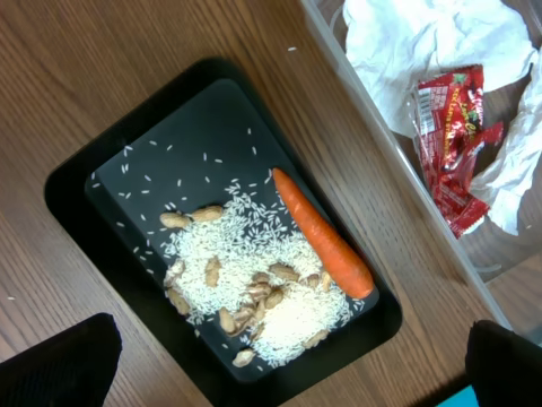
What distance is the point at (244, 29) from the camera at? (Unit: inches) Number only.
11.9
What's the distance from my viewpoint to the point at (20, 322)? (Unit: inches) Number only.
14.4
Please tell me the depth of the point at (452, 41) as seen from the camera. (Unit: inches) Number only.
11.0
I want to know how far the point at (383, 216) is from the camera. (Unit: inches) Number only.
12.9
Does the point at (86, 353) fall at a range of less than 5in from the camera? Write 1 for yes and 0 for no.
1
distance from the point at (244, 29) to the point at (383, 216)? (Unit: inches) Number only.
7.8
